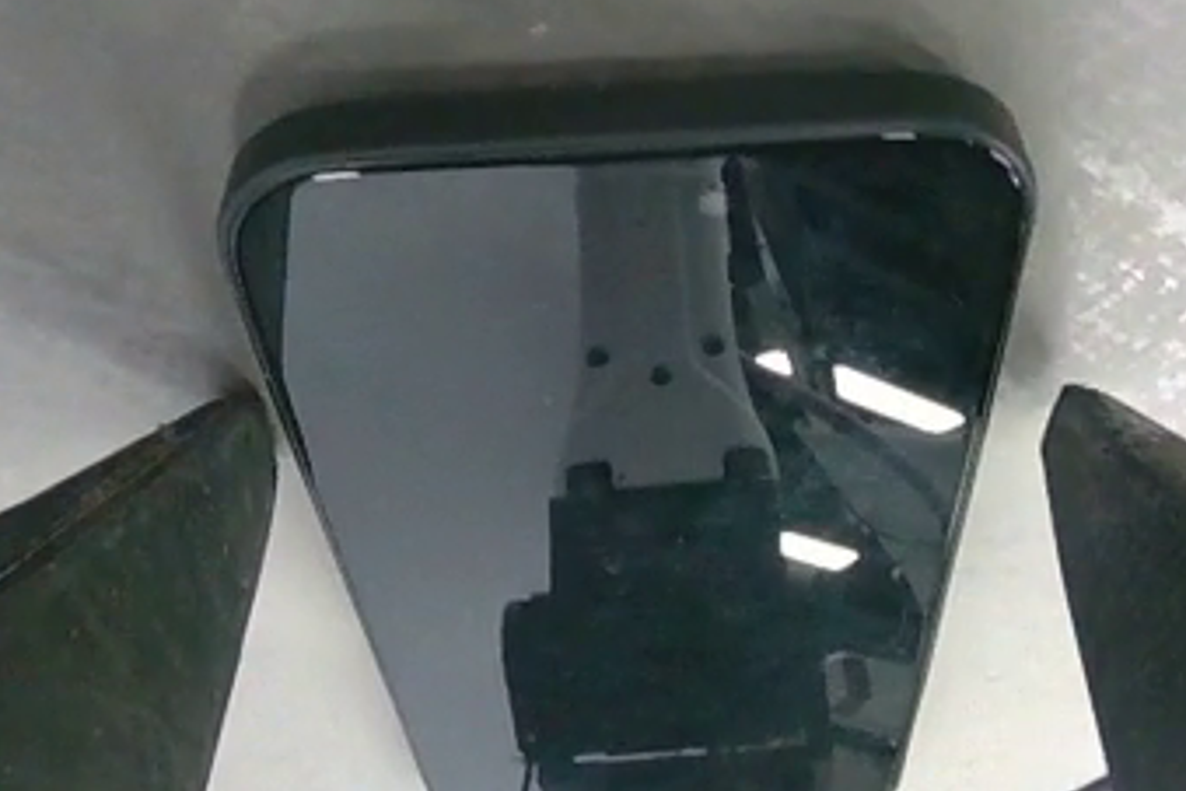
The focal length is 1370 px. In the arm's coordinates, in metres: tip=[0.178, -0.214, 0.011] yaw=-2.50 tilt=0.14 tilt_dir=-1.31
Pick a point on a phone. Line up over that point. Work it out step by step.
Phone: pixel (627, 463)
Going straight down, the gripper lands at: (652, 430)
Error right in the picture ≈ -0.003 m
Error up in the picture ≈ 0.001 m
Picture right, in the arm's axes = (cos(yaw), sin(yaw)) = (cos(-2.50), sin(-2.50)) = (-0.801, -0.598)
Picture up, in the arm's axes = (-sin(yaw), cos(yaw)) = (0.598, -0.801)
Move = error right × picture right + error up × picture up = -0.003 × (-0.801, -0.598) + 0.001 × (0.598, -0.801) = (0.003, 0.001) m
Goal = tip + move = (0.178, -0.214) + (0.003, 0.001) = (0.181, -0.213) m
Distance to move = √(0.003² + 0.001²) = 0.003 m
Lined up before the move (within 0.02 m)? 0.003 < 0.02, so yes
